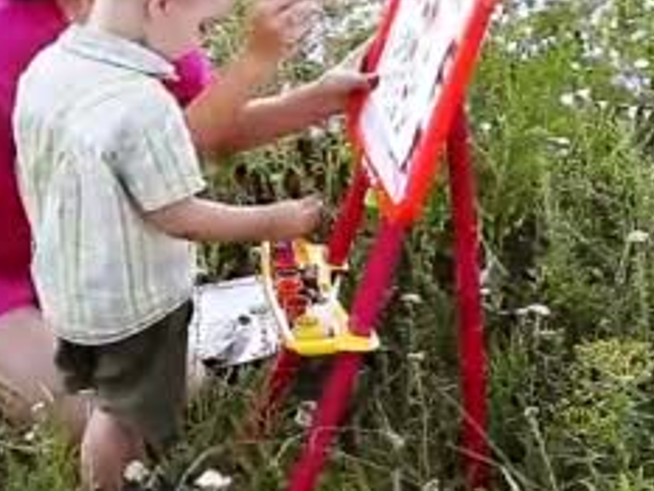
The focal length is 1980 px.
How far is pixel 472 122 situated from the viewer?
13.7 feet

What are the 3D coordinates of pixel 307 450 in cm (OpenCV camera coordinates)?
(-3, 31, 306)

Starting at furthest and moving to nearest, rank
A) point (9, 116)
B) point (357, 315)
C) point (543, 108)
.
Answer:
point (543, 108), point (9, 116), point (357, 315)

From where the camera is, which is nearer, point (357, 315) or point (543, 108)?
point (357, 315)

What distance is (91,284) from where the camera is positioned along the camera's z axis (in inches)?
120

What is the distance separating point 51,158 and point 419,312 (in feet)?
3.18

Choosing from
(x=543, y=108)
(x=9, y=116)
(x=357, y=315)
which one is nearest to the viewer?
(x=357, y=315)

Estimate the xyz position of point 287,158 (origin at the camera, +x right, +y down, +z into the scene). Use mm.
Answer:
(-83, -183, 4161)

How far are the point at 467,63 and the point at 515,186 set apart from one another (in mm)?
1415

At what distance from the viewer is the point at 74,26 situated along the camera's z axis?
3.07 meters

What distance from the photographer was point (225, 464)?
3414 millimetres

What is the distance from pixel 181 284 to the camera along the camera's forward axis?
10.2ft

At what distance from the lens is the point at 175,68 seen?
10.9 feet

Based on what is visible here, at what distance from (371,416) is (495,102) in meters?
0.93

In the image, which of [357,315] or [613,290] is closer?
[357,315]

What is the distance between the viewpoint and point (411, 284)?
384 cm

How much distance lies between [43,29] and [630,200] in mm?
1216

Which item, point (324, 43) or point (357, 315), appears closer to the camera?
point (357, 315)

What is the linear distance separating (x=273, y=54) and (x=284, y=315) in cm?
40

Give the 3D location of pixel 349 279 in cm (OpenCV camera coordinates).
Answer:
(4, 6, 381)

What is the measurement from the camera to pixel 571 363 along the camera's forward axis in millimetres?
3629

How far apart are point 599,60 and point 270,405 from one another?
1.32 meters

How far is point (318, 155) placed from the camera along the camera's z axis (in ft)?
13.9
